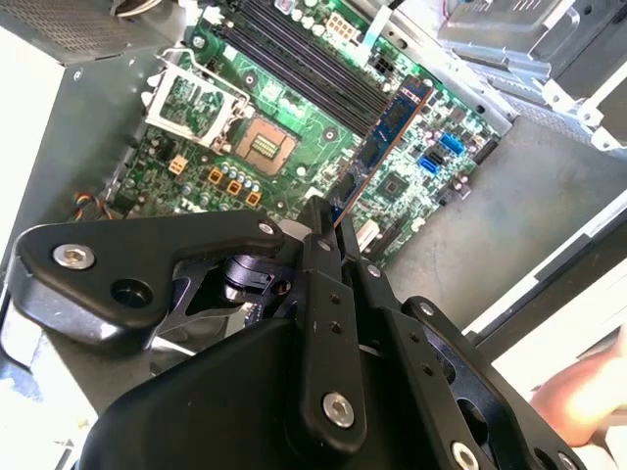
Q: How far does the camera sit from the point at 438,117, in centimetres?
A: It's about 31.0 centimetres away.
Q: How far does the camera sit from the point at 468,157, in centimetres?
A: It's about 32.5 centimetres away.
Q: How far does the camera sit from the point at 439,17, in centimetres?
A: It's about 28.8 centimetres away.
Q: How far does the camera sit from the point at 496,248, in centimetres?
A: It's about 27.0 centimetres away.
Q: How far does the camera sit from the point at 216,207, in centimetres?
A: It's about 34.6 centimetres away.
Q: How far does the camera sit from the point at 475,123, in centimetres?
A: It's about 30.9 centimetres away.
